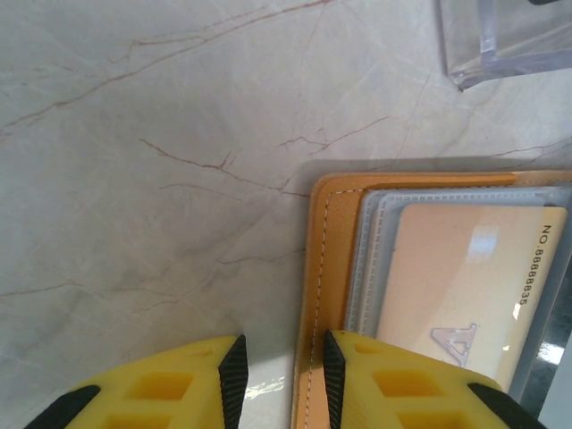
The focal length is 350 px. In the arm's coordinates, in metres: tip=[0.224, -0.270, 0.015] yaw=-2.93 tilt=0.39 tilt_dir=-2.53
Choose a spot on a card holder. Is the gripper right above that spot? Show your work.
Card holder: at (323, 268)
Where the gripper would land: (281, 344)
Error right in the image ≈ 0.009 m
Error up in the image ≈ 0.024 m
Image right, in the arm's axes = (cos(yaw), sin(yaw)) = (cos(-2.93), sin(-2.93)) = (-0.978, -0.210)
Image up, in the arm's axes = (-sin(yaw), cos(yaw)) = (0.210, -0.978)
Move = error right × image right + error up × image up = 0.009 × (-0.978, -0.210) + 0.024 × (0.210, -0.978) = (-0.004, -0.025) m
New position = tip + move = (0.224, -0.270) + (-0.004, -0.025) = (0.220, -0.295) m
Distance to move = √((-0.004)² + (-0.025)²) = 0.025 m
Lined up (within 0.02 m)? 0.025 ≥ 0.02, so no
